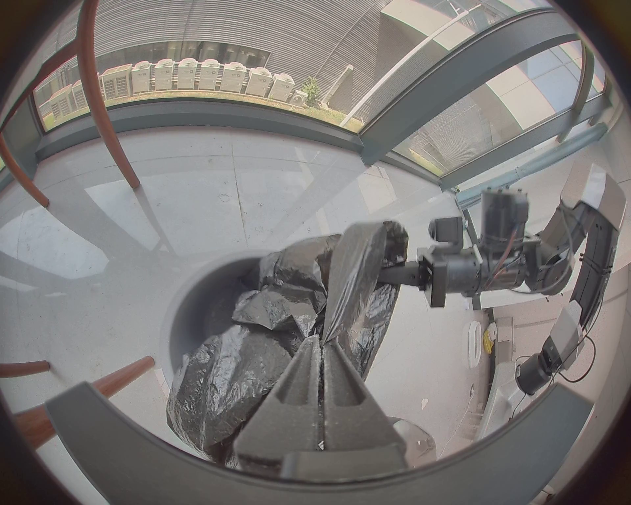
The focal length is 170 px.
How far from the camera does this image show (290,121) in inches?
21.67

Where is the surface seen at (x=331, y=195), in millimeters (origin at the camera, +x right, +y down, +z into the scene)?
(64, -220, 629)

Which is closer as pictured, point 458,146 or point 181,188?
point 181,188

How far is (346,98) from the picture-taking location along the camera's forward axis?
55.6cm

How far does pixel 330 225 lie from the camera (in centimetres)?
58.5

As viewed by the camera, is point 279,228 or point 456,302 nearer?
point 279,228

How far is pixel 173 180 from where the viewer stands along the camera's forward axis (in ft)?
1.146

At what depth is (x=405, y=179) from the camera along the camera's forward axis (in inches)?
43.13

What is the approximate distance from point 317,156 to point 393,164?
68.2 cm

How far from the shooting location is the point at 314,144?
2.159 ft

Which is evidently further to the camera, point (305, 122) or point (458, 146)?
point (458, 146)

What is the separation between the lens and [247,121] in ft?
1.561

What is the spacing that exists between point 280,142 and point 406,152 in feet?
3.192

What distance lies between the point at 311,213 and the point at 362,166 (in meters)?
0.491

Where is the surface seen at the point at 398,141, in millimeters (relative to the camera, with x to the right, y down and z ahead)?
(396, -528, 675)

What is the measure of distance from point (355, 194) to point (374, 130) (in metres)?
0.383

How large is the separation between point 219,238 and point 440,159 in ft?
5.915

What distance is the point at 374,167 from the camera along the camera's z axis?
0.880 metres

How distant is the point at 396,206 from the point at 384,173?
0.226 meters

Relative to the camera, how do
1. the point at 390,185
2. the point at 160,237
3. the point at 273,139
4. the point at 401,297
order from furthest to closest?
1. the point at 390,185
2. the point at 401,297
3. the point at 273,139
4. the point at 160,237

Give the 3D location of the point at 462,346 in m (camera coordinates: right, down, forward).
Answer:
(1.256, 0.792, 1.059)

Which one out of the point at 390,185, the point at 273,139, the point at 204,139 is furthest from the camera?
the point at 390,185

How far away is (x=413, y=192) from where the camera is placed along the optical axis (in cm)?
110.0
